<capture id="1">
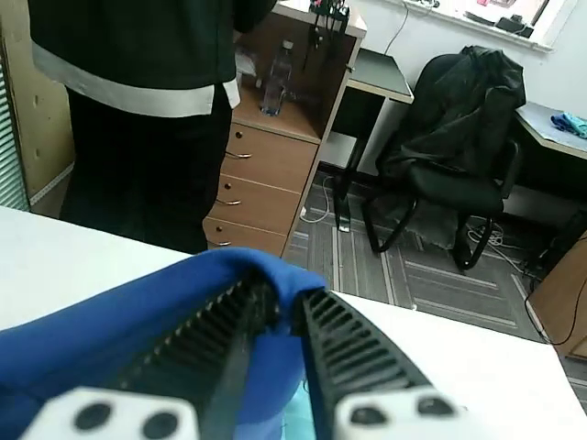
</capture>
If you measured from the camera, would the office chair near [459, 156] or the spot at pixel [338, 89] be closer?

spot at pixel [338, 89]

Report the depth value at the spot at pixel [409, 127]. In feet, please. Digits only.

6.6

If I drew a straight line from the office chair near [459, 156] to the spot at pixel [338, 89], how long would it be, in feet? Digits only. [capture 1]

2.7

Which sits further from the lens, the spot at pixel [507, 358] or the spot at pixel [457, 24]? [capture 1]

spot at pixel [457, 24]

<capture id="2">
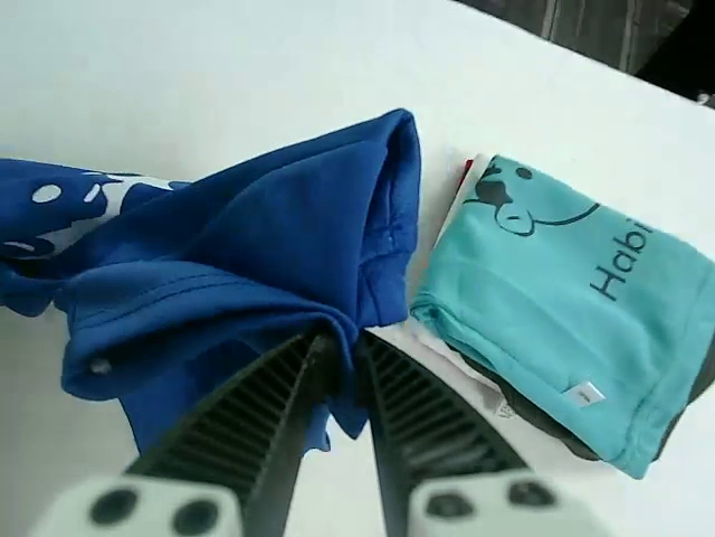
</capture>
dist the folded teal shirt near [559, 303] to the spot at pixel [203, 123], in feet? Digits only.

0.9

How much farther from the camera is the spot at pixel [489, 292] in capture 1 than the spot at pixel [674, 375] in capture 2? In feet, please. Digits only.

5.1

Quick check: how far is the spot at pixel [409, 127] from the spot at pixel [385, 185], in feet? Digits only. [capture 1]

1.1

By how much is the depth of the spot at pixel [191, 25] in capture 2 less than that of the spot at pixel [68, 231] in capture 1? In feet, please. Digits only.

0.7

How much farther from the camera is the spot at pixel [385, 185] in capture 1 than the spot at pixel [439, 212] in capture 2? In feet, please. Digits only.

5.9

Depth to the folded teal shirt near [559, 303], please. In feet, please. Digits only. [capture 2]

0.9

